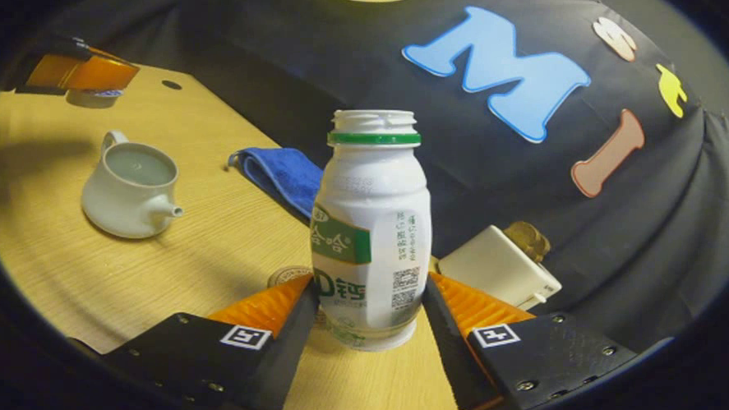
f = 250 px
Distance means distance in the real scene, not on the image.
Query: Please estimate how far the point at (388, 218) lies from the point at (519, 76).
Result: 520 millimetres
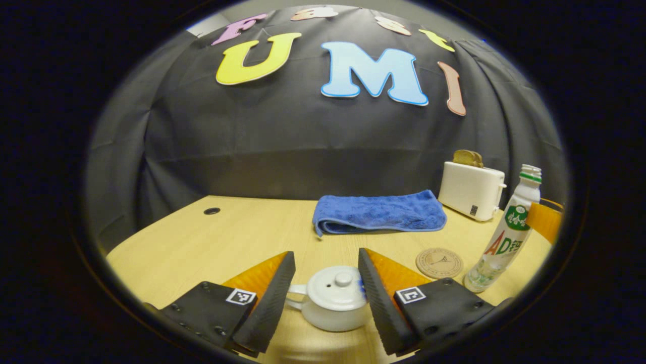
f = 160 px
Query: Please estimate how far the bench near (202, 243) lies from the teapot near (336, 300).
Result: 345 millimetres
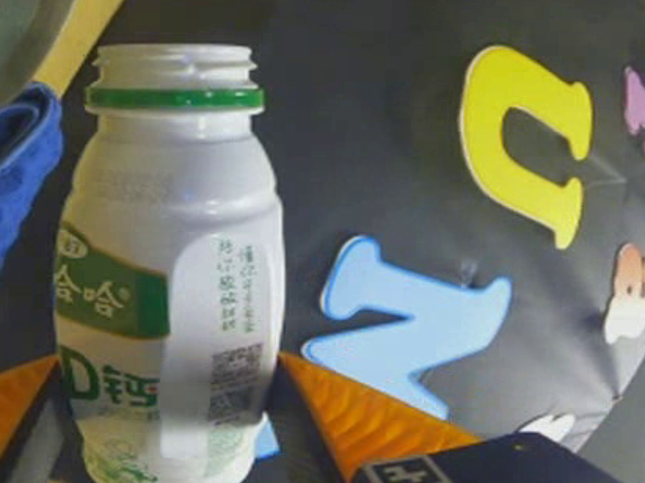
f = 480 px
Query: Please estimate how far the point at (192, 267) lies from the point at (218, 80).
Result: 45 millimetres
